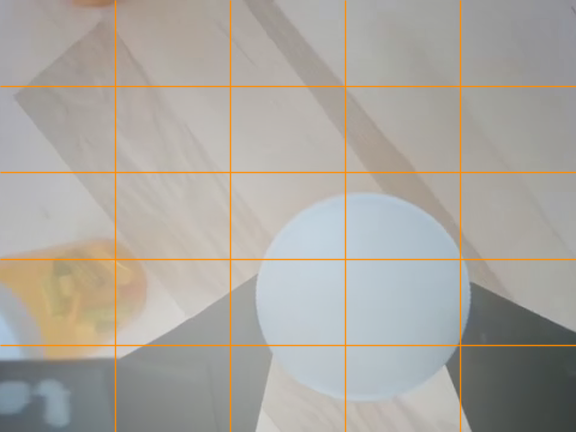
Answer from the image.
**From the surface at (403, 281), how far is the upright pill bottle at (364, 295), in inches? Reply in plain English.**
The 3D distance between the surface at (403, 281) and the upright pill bottle at (364, 295) comes to 0.3 in.

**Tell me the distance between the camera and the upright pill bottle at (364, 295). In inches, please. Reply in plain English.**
From the lens, the upright pill bottle at (364, 295) is about 3.1 in away.

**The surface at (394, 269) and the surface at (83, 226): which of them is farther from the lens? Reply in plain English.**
Checking the surface at (394, 269) against the surface at (83, 226), the farther from the camera turns out to be the surface at (83, 226).

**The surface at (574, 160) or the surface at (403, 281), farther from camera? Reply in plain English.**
Between the surface at (574, 160) and the surface at (403, 281), the object deeper in the scene is the surface at (574, 160).

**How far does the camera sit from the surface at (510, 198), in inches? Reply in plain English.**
The estimated depth of the surface at (510, 198) from the camera is 5.4 in.

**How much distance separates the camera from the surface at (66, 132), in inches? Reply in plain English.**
The z-distance from the camera to the surface at (66, 132) is 6.1 in.

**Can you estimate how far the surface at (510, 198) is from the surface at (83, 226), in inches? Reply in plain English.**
The real-world distance between the surface at (83, 226) and the surface at (510, 198) is approximately 6.4 in.

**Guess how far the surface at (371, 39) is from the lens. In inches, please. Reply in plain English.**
The photo places the surface at (371, 39) at a depth of 5.4 in.

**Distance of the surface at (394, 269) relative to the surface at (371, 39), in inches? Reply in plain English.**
The segment joining the surface at (371, 39) and the surface at (394, 269) has a length of 3.8 in.

